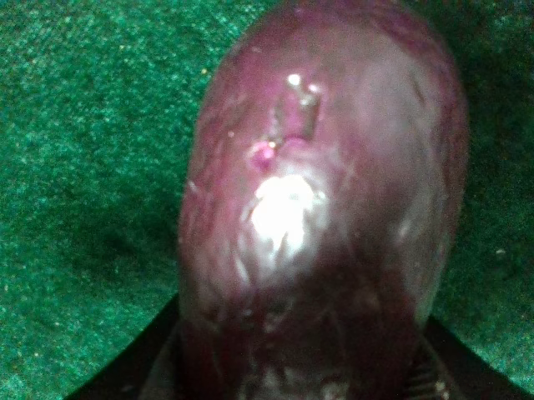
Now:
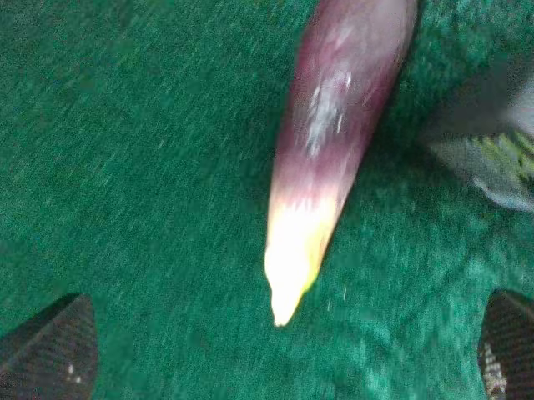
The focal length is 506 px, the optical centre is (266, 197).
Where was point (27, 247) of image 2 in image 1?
out of view
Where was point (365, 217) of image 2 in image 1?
out of view
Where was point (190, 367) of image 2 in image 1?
out of view
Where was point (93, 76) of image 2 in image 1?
out of view
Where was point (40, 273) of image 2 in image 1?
out of view
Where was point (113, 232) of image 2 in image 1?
out of view
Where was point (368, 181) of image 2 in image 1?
out of view
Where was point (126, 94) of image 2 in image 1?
out of view
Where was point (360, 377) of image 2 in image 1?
out of view
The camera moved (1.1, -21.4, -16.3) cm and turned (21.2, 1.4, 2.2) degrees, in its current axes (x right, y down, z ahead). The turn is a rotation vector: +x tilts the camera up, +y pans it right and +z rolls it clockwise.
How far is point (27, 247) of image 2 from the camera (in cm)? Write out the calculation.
Match in image 1: out of view, so can't triangulate
Depth: about 25.9 cm
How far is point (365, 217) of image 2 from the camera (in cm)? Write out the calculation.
Match in image 1: out of view, so can't triangulate
Depth: about 26.4 cm
